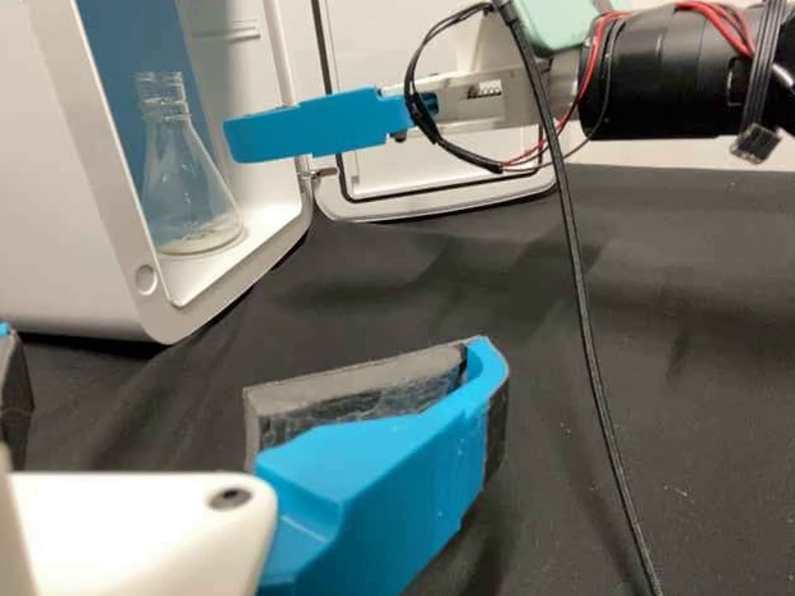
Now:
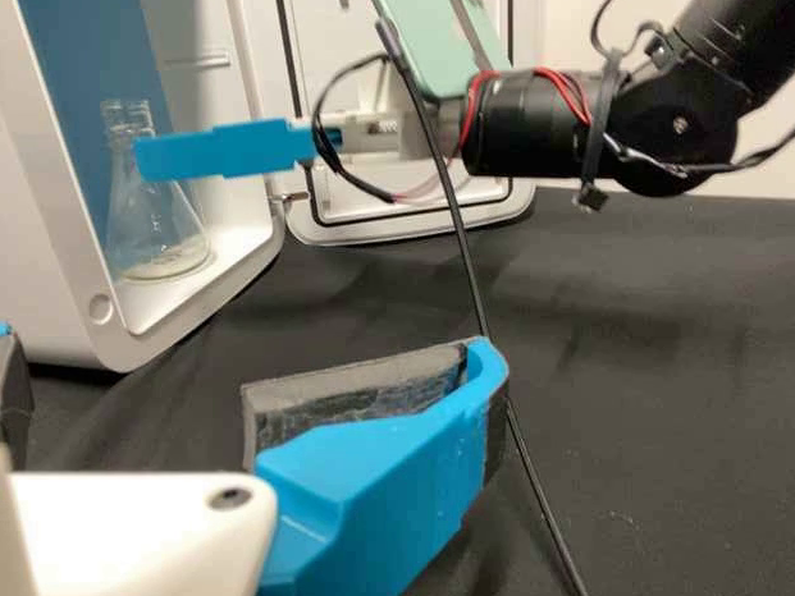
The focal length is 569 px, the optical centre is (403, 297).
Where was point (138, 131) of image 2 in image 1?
[172, 103]
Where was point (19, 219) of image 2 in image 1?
[68, 191]
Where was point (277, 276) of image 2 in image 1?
[308, 252]
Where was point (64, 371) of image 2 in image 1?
[108, 344]
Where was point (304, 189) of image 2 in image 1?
[332, 165]
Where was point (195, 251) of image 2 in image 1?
[227, 227]
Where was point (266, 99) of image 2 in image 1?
[296, 70]
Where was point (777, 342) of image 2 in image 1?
out of view
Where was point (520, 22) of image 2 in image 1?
out of view
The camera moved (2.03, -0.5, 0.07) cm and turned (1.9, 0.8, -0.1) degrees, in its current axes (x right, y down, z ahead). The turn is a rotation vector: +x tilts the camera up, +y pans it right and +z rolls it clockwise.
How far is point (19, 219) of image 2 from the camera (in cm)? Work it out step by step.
Match in image 1: (68, 191)
Lens distortion: too large to triangulate
Estimated depth ≈ 30.6 cm
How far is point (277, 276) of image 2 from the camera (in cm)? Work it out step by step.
Match in image 1: (308, 252)
Lens distortion: small
Without the rotation = (308, 252) rotated by (-1.9, -0.8, 0.1) degrees = (300, 271)
Shift in x = 300 - 277 = 23 px
Pixels from centre = 300 - 403 = -103 px
Depth = (focal length * move right - pixels from centre * move ahead) / shift = (569 * 2.03 - (-103) * 0.07) / 23 = (1155.07 - (-7.21)) / 23 = 1162.28 / 23 = 50.5 cm
